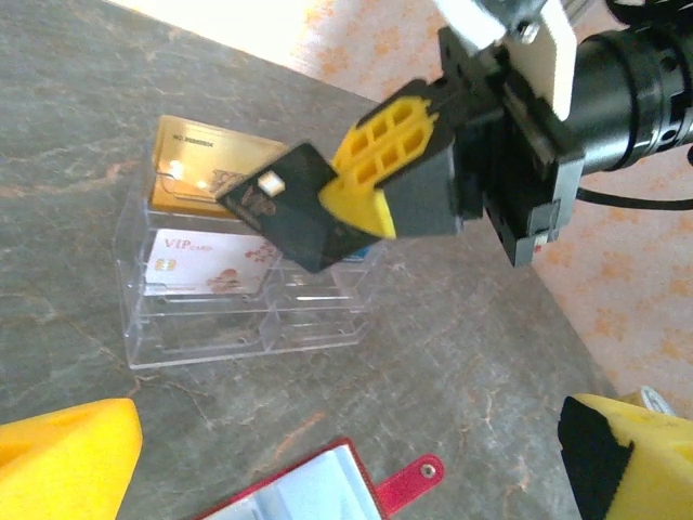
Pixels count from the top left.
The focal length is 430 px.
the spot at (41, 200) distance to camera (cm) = 30.2
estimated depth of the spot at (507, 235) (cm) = 19.2
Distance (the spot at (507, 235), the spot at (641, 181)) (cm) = 62.7
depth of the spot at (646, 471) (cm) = 6.7
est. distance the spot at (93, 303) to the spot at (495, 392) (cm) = 40.1
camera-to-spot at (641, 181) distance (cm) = 66.3
